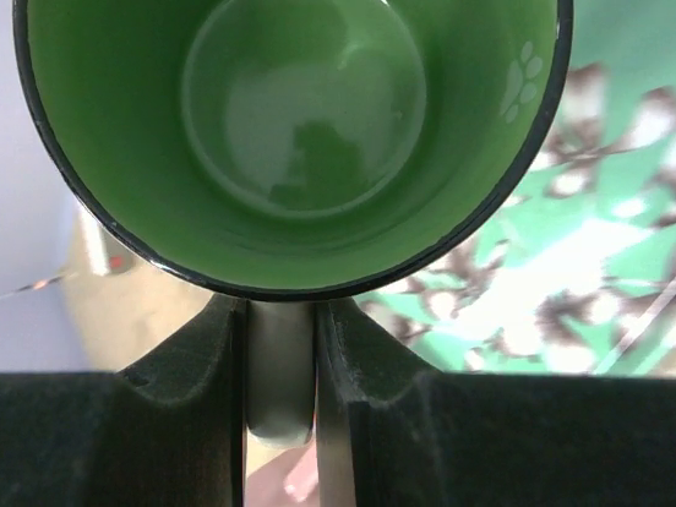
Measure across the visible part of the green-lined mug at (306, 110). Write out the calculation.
Physical size ~ 9.1 cm
Edge pixels: (32, 110), (554, 110)
Apparent size = 554 - 32 = 522 px
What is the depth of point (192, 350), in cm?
8.6
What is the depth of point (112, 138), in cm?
11.6
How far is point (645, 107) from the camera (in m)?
0.181
